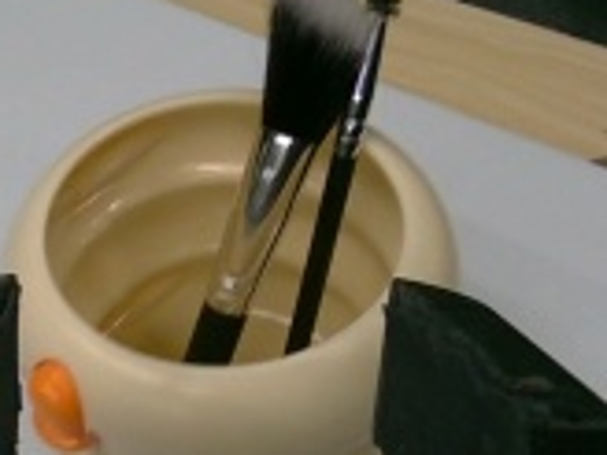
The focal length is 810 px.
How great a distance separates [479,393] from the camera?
8.2cm

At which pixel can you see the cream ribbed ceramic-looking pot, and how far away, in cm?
(227, 390), 15.2 cm

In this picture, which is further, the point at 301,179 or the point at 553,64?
the point at 553,64

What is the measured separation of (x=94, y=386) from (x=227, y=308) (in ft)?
0.167

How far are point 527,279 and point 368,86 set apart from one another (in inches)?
5.31

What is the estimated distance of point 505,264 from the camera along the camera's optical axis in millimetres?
297

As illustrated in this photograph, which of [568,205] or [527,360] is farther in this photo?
[568,205]

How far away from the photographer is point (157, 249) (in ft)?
0.758

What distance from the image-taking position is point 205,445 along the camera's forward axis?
15.4 centimetres

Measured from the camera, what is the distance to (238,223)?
0.628 feet

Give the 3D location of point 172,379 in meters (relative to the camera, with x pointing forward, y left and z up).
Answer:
(0.151, 0.025, -0.029)

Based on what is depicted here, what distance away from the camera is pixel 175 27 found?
38.5 centimetres

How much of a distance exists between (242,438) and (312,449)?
15mm

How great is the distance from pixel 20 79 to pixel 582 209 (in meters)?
0.240

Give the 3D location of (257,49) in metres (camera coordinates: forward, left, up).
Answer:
(0.374, 0.022, 0.080)

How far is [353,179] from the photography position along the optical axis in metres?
0.204

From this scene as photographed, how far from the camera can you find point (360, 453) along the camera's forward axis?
178 mm

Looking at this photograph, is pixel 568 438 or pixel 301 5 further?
pixel 301 5
